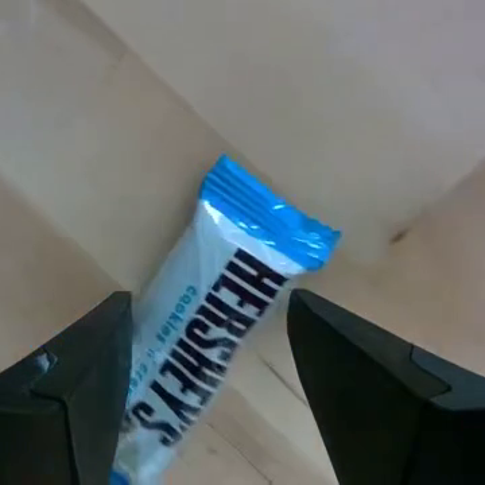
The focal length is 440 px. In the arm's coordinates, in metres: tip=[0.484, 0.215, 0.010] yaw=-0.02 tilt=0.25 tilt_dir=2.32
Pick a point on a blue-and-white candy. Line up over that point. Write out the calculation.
Blue-and-white candy: at (244, 275)
Going straight down, the gripper lands at: (224, 314)
Error right in the picture ≈ 0.005 m
Error up in the picture ≈ 0.012 m
Picture right, in the arm's axes = (cos(yaw), sin(yaw)) = (cos(-0.02), sin(-0.02)) = (1.000, -0.020)
Picture up, in the arm's axes = (-sin(yaw), cos(yaw)) = (0.020, 1.000)
Move = error right × picture right + error up × picture up = 0.005 × (1.000, -0.020) + 0.012 × (0.020, 1.000) = (0.005, 0.012) m
Goal = tip + move = (0.484, 0.215) + (0.005, 0.012) = (0.489, 0.227) m
Length of the move = √(0.005² + 0.012²) = 0.013 m
Lined up already (within 0.02 m)? 0.013 < 0.02, so yes
